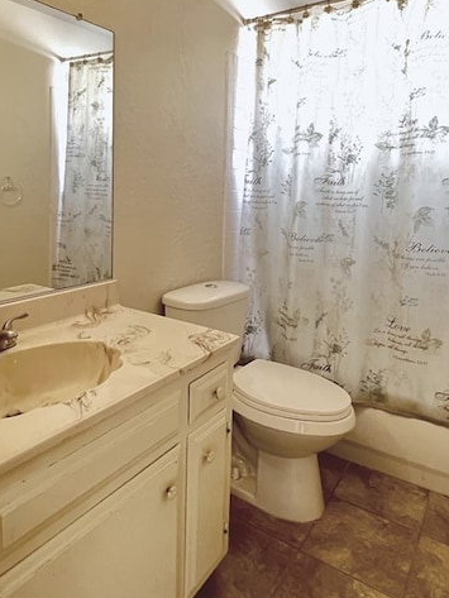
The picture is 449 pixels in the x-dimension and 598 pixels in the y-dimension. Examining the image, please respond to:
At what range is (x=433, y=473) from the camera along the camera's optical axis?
6.42ft

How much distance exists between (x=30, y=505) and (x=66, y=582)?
0.20m

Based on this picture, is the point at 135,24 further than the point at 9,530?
Yes

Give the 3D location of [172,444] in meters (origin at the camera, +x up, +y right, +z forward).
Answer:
(-0.33, -0.13, 1.05)

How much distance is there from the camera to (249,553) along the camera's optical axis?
63.0 inches

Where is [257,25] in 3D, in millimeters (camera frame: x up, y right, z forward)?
(1363, 165, 1788)

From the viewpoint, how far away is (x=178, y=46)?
1.46 m

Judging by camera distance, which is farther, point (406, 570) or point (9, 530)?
point (406, 570)

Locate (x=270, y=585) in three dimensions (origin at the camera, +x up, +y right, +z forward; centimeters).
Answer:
(-86, 13, 149)

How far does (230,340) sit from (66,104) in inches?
35.6

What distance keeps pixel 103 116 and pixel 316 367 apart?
1.44 m

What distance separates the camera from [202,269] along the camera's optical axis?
1.90 m

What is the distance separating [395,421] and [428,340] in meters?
0.41

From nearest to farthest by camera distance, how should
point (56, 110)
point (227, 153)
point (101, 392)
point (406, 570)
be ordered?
point (101, 392)
point (56, 110)
point (406, 570)
point (227, 153)

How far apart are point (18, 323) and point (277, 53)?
1648 millimetres

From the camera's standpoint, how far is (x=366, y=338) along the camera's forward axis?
6.14 feet

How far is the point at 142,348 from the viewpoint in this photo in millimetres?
1102

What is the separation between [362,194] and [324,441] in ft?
3.26

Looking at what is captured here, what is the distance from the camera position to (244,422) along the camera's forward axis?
5.66ft

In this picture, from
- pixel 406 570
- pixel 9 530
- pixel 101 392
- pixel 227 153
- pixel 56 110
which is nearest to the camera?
pixel 9 530

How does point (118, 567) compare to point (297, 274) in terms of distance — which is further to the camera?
point (297, 274)

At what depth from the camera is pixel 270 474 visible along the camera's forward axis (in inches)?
69.1

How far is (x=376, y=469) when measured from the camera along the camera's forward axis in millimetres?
2079
